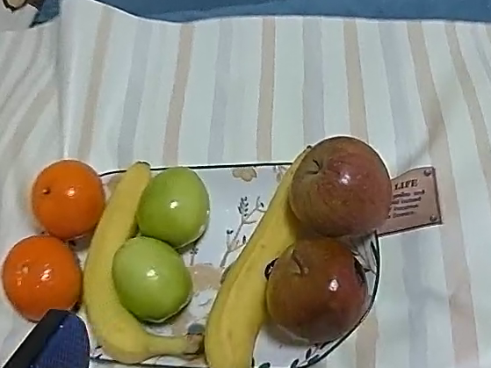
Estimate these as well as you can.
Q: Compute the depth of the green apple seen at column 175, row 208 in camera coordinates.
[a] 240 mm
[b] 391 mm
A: b
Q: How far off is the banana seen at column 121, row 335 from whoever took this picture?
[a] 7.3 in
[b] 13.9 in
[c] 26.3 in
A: b
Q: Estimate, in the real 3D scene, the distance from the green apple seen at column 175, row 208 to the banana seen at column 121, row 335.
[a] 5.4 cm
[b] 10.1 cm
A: b
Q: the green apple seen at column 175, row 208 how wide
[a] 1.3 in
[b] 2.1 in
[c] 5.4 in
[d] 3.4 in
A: b
